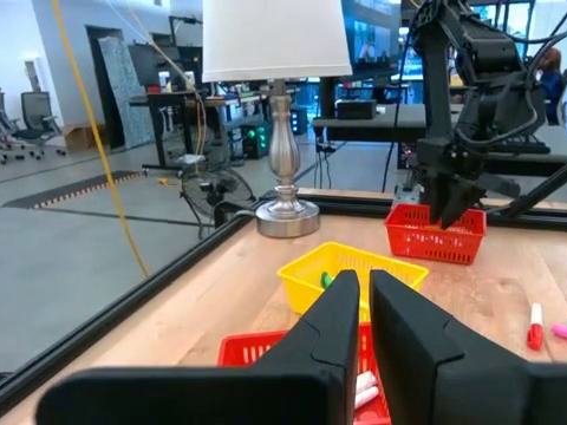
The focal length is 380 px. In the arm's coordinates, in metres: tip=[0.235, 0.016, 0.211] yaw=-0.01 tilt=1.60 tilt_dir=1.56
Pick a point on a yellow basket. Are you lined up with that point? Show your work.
Yellow basket: at (333, 257)
Going straight down, the gripper lands: below the image
Error right in the image ≈ 0.005 m
Error up in the image ≈ 0.398 m
Image right, in the arm's axes = (cos(yaw), sin(yaw)) = (cos(-0.01), sin(-0.01)) = (1.000, -0.010)
Image up, in the arm's axes = (-sin(yaw), cos(yaw)) = (0.010, 1.000)
Move = error right × image right + error up × image up = 0.005 × (1.000, -0.010) + 0.398 × (0.010, 1.000) = (0.009, 0.398) m
New position = tip + move = (0.235, 0.016) + (0.009, 0.398) = (0.244, 0.414) m
Distance to move = √(0.009² + 0.398²) = 0.398 m
Lined up (within 0.02 m)? 0.398 ≥ 0.02, so no
